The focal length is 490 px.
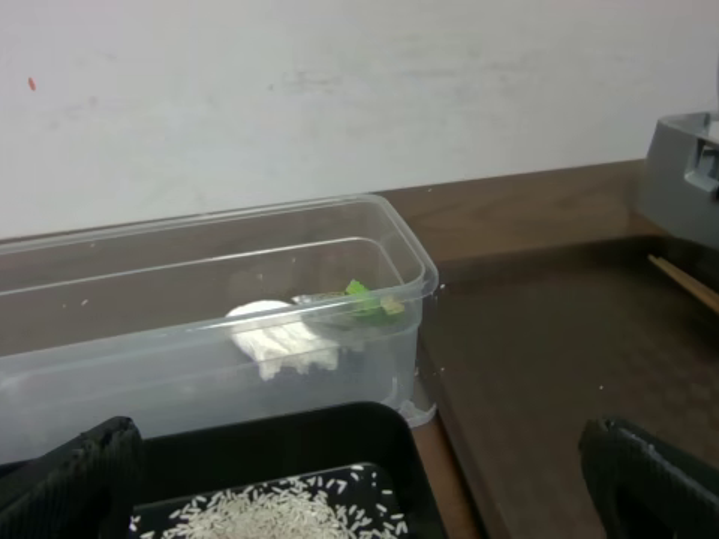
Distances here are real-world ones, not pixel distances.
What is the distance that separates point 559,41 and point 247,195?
16.40 inches

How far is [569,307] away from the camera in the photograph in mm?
396

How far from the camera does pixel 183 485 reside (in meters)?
0.262

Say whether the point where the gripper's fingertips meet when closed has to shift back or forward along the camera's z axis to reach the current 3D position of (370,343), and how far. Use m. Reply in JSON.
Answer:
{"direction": "forward", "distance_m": 0.180}

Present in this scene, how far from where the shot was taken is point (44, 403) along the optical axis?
24.2 centimetres

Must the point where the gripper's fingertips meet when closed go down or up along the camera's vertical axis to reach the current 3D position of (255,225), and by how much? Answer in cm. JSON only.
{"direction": "up", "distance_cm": 6.6}

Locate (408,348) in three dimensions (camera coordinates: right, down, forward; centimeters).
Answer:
(2.8, 4.6, 28.6)

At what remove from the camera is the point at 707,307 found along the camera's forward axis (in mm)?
387

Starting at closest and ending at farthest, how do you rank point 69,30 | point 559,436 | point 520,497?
1. point 520,497
2. point 559,436
3. point 69,30

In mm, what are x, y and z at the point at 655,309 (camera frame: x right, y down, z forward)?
(238, 32, 389)

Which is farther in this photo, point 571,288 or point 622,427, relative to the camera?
point 571,288

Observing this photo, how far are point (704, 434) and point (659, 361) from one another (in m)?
0.064

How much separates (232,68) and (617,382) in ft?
1.539

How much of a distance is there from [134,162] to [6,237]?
17.6 cm

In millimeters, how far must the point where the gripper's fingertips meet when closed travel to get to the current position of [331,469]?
199

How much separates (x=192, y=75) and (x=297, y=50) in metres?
0.115

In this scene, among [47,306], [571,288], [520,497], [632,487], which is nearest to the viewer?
[632,487]

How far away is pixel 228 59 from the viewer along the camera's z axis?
51.7 cm

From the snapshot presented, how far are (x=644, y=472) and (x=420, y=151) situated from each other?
563mm

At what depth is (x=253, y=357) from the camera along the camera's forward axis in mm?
257

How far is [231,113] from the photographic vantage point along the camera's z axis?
543 mm

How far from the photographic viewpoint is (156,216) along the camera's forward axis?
0.581m

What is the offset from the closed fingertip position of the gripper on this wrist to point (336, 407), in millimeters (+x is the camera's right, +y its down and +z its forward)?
(-12, 41, 167)

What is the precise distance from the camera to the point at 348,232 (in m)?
0.364

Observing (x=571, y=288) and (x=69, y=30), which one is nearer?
(x=571, y=288)

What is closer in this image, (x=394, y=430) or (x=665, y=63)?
(x=394, y=430)

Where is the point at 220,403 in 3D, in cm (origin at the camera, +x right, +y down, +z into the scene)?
(-7.7, 7.4, 26.8)
